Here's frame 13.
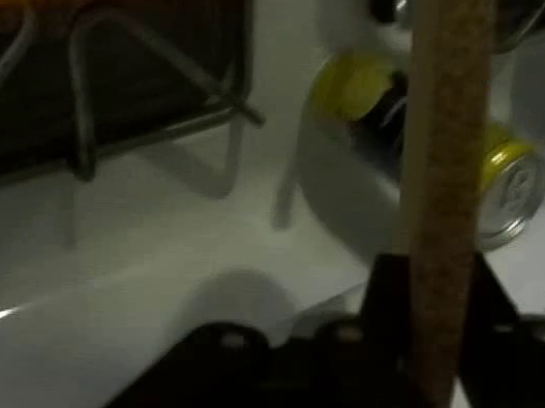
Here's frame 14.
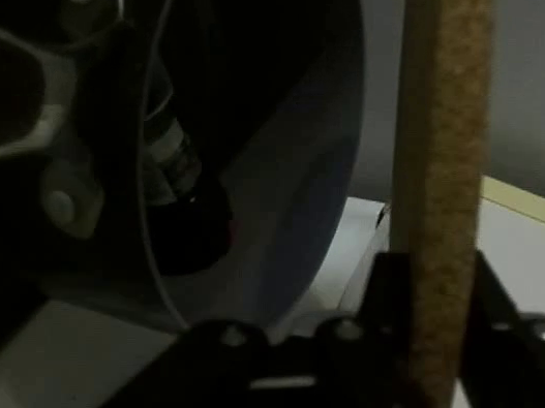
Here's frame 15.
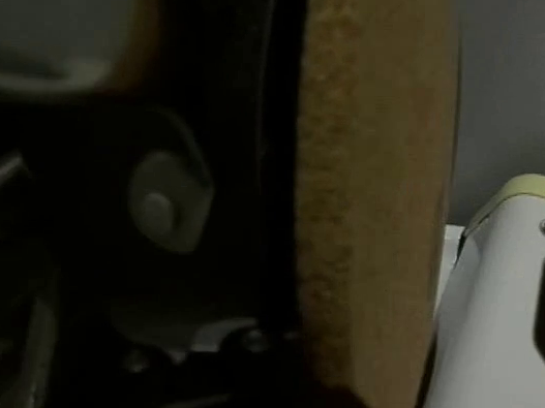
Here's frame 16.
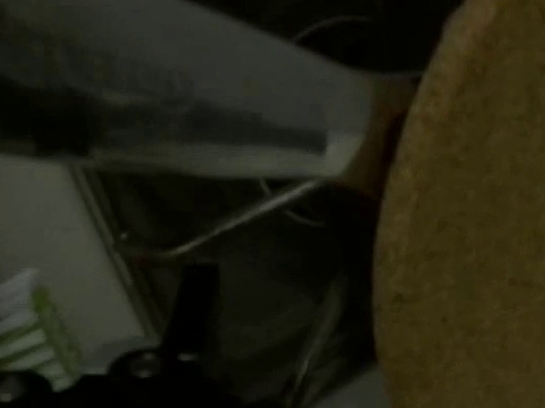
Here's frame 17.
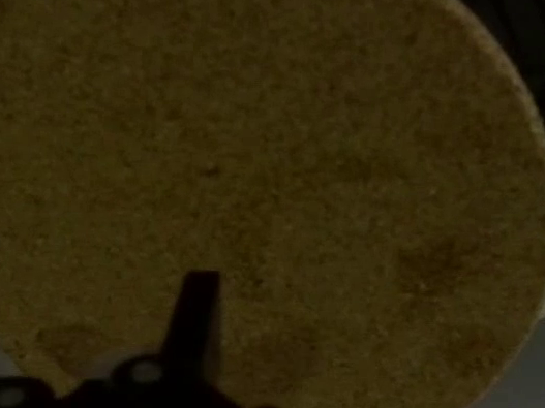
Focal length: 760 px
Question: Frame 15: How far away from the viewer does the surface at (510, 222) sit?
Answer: Approximately 38.4 cm.

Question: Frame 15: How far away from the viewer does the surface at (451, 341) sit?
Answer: Approximately 33.9 cm.

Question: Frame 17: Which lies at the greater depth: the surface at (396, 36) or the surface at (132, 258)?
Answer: The surface at (132, 258).

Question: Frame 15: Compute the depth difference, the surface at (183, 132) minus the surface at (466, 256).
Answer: Approximately -22.4 cm.

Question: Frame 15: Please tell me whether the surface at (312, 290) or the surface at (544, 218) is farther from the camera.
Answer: The surface at (544, 218).

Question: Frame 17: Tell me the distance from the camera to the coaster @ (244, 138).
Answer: Approximately 20.5 cm.

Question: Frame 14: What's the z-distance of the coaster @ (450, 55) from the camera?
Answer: Approximately 12.4 cm.

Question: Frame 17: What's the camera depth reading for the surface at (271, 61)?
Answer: Approximately 19.3 cm.

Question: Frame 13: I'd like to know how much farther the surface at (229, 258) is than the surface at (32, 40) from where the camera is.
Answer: Approximately 15.0 cm.

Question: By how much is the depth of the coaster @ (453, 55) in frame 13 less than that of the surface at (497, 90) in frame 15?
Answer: 28.8 cm.

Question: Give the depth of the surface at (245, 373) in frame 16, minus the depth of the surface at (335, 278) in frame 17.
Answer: 9.8 cm.

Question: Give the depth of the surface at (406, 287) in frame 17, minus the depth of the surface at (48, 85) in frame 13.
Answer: -13.9 cm.

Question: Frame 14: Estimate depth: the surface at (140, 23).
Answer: Approximately 20.8 cm.

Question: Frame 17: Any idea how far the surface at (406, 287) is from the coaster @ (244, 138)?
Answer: Approximately 6.5 cm.

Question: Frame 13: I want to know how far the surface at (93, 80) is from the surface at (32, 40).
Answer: Approximately 4.2 cm.

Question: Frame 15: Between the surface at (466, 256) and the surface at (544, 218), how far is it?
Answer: Approximately 4.3 cm.

